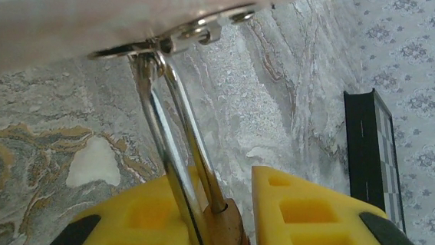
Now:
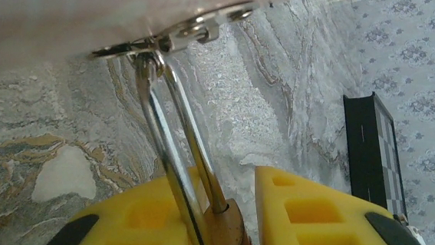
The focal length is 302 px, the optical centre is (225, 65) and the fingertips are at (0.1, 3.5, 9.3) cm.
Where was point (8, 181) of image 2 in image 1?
[46, 168]
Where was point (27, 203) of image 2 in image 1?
[62, 188]
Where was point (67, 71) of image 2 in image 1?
[94, 68]
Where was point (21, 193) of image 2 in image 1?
[58, 179]
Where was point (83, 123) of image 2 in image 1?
[108, 116]
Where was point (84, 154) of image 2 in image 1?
[110, 145]
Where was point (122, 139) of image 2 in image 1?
[142, 131]
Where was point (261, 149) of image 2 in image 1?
[266, 142]
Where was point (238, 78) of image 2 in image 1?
[245, 75]
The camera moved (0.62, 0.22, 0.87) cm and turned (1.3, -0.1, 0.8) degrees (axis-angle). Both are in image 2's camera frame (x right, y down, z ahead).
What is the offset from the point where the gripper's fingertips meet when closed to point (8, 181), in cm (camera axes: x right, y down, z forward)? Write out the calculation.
Match in image 1: (46, 168)
Lens distortion: small
Without the rotation = (46, 168) rotated by (-1.3, 0.1, -0.8) degrees = (47, 178)
Shift in x = 47 - 8 = 39 px
Pixels from centre = 47 - 225 = -178 px
Depth = (focal length · move right - pixels from centre · move ahead) / shift = (302 · 0.62 - (-178) · 0.87) / 39 = (187.24 - (-154.86)) / 39 = 342.1 / 39 = 8.8 cm
Right of the camera = (x - centre x) · depth / focal length = (8 - 225) · 8.8 / 302 = -6.3 cm
Down from the camera = (y - centre y) · depth / focal length = (181 - 65) · 8.8 / 302 = 3.4 cm
From the fingertips = (right, down, depth) - fingertips = (-6.3, 3.4, 8.8) - (0.1, 3.5, 9.3) = (-6.4, -0.1, -0.5) cm
Between the fingers? no
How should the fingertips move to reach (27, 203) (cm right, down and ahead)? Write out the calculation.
Match in image 1: (62, 188)
Lens distortion: small
Without the rotation = (62, 188) rotated by (-1.3, 0.1, -0.8) degrees = (63, 198)
Shift in x = 63 - 27 = 36 px
Pixels from centre = 63 - 225 = -162 px
Depth = (focal length · move right - pixels from centre · move ahead) / shift = (302 · 0.62 - (-162) · 0.87) / 36 = (187.24 - (-140.94)) / 36 = 328.18 / 36 = 9.1 cm
Right of the camera = (x - centre x) · depth / focal length = (27 - 225) · 9.1 / 302 = -6.0 cm
Down from the camera = (y - centre y) · depth / focal length = (203 - 65) · 9.1 / 302 = 4.2 cm
From the fingertips = (right, down, depth) - fingertips = (-6.0, 4.2, 9.1) - (0.1, 3.5, 9.3) = (-6.1, 0.7, -0.2) cm
Between the fingers? no
